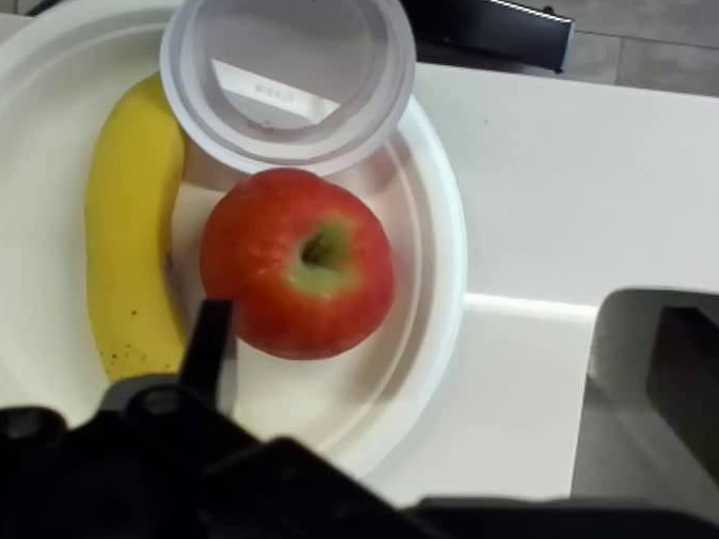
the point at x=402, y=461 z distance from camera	0.340 m
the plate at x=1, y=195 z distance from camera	0.309 m
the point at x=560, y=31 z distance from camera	1.062 m
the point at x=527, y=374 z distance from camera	0.344 m
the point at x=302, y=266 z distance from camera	0.262 m
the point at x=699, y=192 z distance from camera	0.347 m
